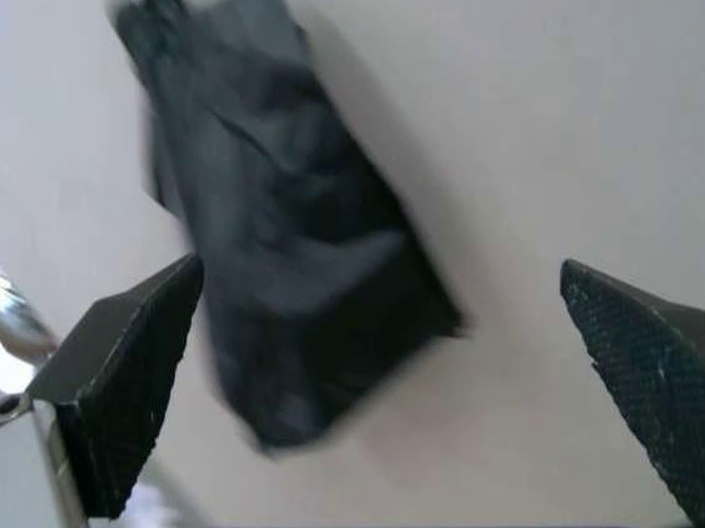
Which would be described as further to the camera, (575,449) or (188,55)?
(575,449)

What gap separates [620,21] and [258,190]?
32.7cm

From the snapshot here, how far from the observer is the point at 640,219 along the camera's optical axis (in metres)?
0.390

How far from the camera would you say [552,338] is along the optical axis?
1.524ft

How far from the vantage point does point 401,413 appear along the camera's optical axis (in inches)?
22.69

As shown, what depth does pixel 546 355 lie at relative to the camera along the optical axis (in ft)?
1.558

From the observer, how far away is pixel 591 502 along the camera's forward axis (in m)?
0.536

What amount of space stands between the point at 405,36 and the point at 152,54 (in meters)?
0.248

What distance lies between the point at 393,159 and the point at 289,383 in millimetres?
207

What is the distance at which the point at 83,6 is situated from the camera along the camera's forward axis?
1.540 feet

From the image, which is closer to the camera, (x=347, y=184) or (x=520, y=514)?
(x=347, y=184)

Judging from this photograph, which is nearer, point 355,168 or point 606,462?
point 355,168

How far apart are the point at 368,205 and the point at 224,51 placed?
17.0 cm

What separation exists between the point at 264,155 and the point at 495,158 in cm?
22.6

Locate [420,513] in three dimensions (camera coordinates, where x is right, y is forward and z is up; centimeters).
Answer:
(10.6, 64.6, -29.6)

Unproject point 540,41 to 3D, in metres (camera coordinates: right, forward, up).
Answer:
(0.165, 0.359, 0.147)

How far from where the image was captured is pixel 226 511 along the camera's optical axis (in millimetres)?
836

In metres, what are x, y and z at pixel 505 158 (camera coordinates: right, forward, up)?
(0.150, 0.405, 0.079)

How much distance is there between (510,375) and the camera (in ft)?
1.638

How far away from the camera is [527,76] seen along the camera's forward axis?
37.3 centimetres

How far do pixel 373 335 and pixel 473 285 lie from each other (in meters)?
0.155
